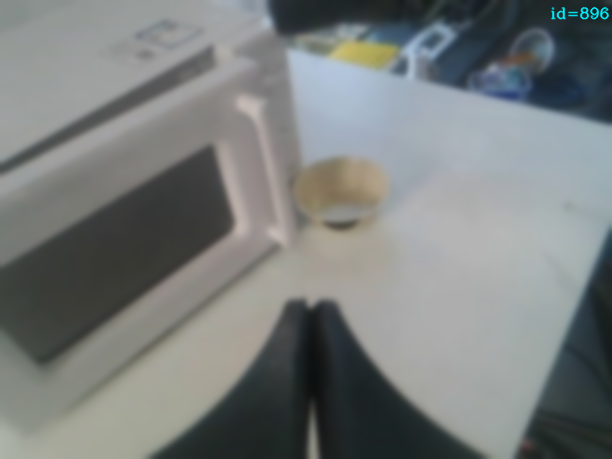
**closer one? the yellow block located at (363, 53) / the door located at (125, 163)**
the door

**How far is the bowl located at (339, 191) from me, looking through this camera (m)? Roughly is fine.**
0.67 m

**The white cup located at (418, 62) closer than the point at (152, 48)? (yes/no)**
no

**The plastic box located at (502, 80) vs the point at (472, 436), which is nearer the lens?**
the point at (472, 436)

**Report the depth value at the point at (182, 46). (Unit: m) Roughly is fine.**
0.50 m

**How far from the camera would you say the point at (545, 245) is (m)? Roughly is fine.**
0.57 m

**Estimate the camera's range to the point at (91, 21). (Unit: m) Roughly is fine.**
0.60 m

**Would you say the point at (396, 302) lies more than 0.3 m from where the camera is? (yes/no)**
yes

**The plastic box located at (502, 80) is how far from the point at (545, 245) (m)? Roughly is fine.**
1.99 m

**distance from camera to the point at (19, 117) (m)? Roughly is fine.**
0.42 m

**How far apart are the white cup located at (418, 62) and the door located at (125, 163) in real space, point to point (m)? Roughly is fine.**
1.92 m

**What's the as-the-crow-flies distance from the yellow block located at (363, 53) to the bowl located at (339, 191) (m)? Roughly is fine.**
2.31 m

